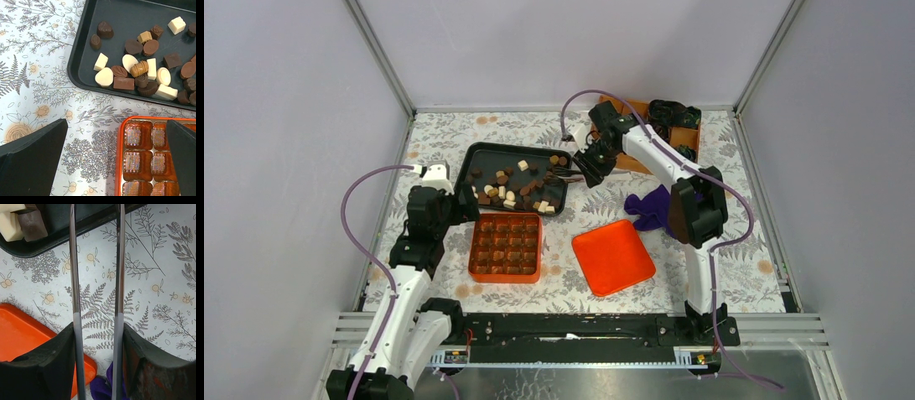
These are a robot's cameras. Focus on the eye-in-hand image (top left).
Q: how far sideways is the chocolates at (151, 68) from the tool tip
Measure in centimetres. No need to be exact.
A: 6 cm right
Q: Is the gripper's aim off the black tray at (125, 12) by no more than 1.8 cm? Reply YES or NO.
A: NO
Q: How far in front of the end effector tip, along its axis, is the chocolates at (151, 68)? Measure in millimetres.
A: Approximately 164 mm
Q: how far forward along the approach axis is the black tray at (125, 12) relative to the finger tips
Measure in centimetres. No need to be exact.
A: Approximately 29 cm
